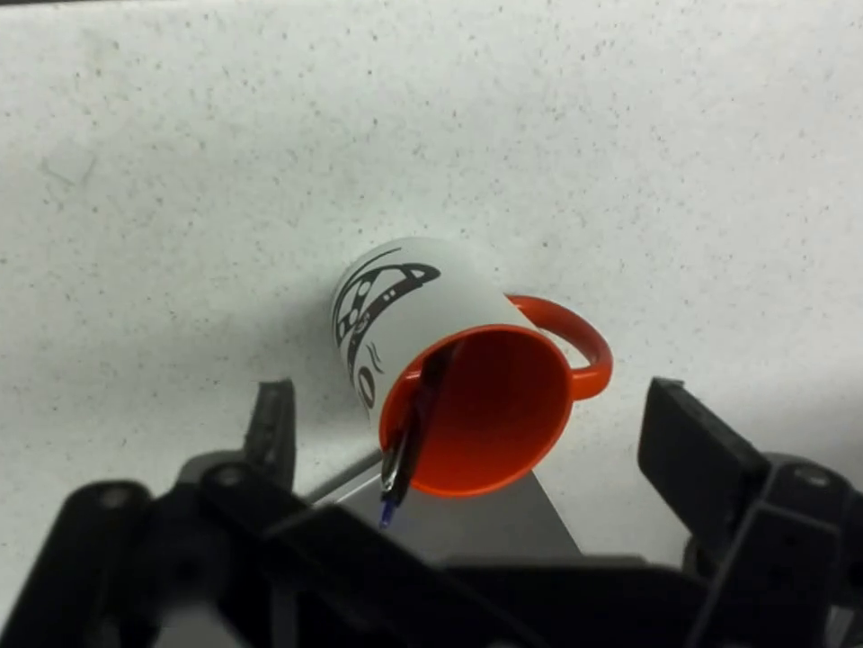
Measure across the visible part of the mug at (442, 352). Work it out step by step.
Actual span ≈ 12.4 cm
Opposite edges: (349, 269), (549, 448)
Span in pixels = sqrt((549 - 349)^2 + (448 - 269)^2) = 268 px
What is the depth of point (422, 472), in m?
0.279
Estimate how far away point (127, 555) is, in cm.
9.6
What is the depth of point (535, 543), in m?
0.417
